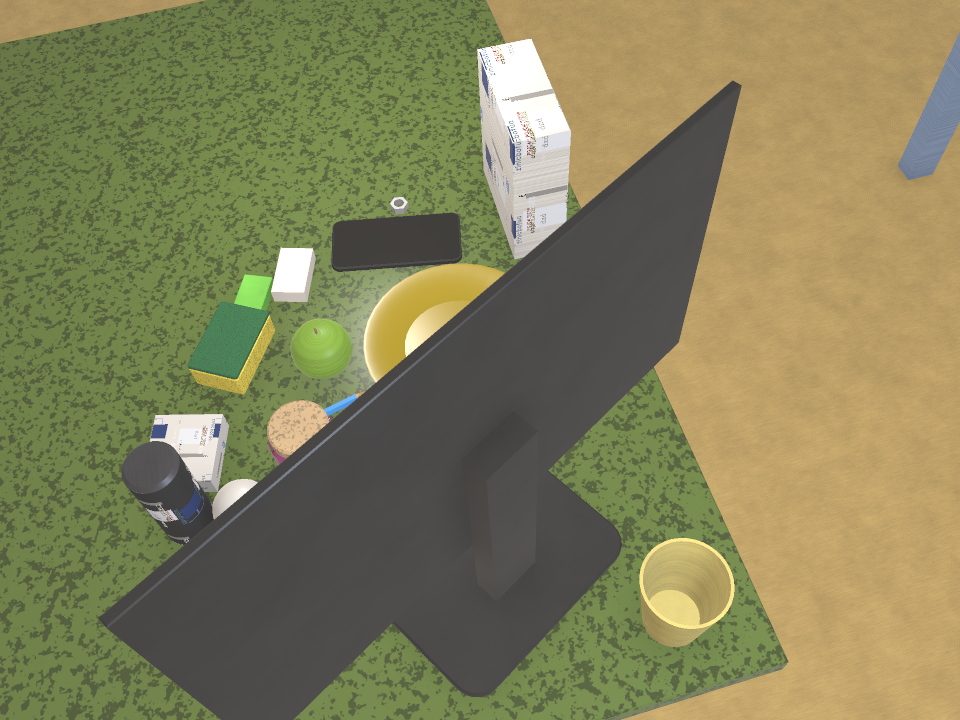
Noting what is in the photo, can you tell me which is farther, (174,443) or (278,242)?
(278,242)

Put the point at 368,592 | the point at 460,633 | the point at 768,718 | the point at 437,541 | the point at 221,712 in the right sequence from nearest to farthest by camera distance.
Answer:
the point at 221,712 → the point at 368,592 → the point at 437,541 → the point at 460,633 → the point at 768,718

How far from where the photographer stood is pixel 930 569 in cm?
170.8

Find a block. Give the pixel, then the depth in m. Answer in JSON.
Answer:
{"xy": [255, 292], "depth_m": 1.109}

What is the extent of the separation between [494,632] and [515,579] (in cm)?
5.3

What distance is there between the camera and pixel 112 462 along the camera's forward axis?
1016 mm

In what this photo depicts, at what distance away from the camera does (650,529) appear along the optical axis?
95.0 cm

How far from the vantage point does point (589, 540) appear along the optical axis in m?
0.936

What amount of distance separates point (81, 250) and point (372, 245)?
36.6 centimetres

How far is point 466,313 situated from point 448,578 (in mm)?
428

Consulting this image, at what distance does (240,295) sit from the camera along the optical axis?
1107 millimetres

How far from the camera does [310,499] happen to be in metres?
0.554

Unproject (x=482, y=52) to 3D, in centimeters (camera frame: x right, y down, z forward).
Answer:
(0.3, -34.3, 105.6)

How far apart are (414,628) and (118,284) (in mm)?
569

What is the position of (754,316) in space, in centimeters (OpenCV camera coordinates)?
(58.5, -9.3, 202.0)

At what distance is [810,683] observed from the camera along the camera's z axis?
1.611 metres

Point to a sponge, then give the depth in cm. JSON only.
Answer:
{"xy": [232, 347], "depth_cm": 104.3}

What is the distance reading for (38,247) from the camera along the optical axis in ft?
3.883

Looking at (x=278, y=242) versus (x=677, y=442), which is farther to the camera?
(x=278, y=242)
